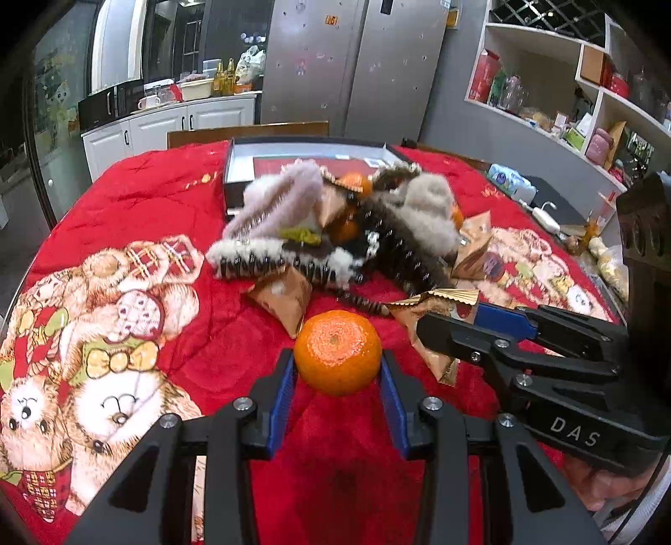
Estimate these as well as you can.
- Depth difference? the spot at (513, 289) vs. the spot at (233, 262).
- About 6.2cm
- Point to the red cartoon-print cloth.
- (126, 294)
